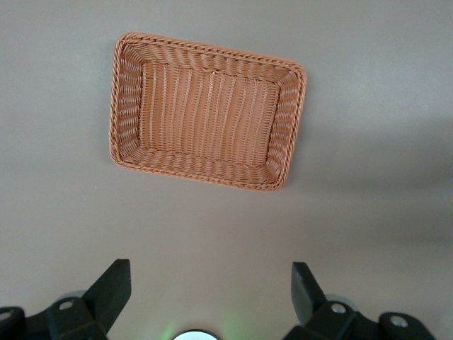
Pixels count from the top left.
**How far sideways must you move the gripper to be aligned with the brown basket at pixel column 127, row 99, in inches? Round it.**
About 7 inches to the left.

